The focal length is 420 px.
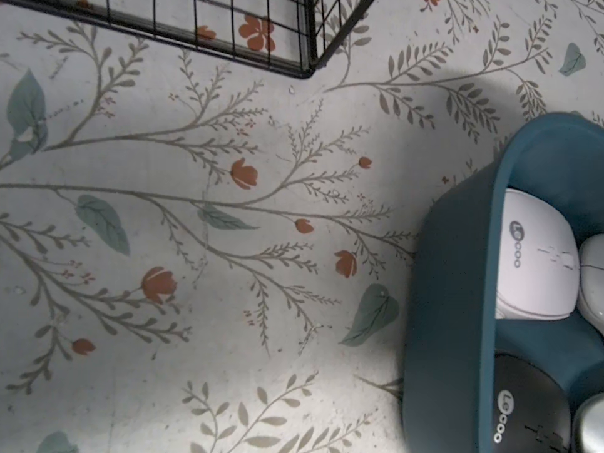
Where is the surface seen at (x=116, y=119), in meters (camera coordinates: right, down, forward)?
(-0.066, -0.035, 0.166)

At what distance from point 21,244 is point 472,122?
0.212 meters

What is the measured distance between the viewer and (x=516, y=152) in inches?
5.79

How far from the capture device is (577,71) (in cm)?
27.7

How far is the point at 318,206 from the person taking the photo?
7.39 inches

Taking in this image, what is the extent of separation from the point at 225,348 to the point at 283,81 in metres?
0.111

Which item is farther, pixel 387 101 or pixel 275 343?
pixel 387 101

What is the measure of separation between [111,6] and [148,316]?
0.356 ft

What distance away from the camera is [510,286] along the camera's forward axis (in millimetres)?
177

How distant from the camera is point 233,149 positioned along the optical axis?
0.591ft

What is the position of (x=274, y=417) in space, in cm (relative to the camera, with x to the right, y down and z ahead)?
(-1.1, 7.1, 16.0)

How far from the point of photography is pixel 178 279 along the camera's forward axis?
16.1 cm

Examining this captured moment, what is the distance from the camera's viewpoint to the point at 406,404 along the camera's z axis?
16.8 centimetres

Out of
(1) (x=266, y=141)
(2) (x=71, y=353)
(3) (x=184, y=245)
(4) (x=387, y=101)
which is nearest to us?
(2) (x=71, y=353)

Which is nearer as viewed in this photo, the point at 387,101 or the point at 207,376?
the point at 207,376

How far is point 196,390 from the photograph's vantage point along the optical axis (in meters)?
0.153

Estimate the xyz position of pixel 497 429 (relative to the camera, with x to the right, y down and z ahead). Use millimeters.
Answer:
(80, 78, 156)

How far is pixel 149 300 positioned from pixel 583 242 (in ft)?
0.763

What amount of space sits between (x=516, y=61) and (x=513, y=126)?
0.040 meters

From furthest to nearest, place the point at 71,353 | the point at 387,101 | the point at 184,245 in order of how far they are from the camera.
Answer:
the point at 387,101 → the point at 184,245 → the point at 71,353

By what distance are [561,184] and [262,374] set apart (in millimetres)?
171

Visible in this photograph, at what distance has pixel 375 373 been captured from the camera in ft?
0.589

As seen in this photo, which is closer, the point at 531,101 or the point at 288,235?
the point at 288,235
